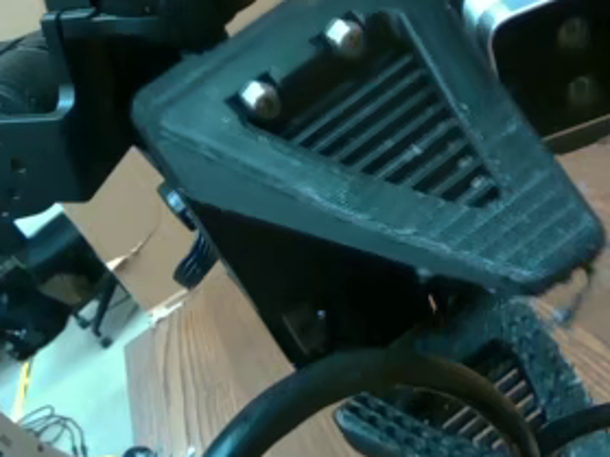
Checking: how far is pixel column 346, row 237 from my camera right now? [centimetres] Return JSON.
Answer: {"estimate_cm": 12.2}
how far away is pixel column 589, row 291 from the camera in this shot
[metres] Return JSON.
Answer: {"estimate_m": 0.623}
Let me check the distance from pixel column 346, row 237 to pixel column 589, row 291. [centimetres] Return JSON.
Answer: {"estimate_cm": 55.1}
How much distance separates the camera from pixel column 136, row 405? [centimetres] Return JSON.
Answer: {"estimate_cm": 85.9}
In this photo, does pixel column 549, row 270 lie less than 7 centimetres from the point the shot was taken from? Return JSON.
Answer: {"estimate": false}
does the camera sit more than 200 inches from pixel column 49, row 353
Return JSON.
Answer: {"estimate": false}
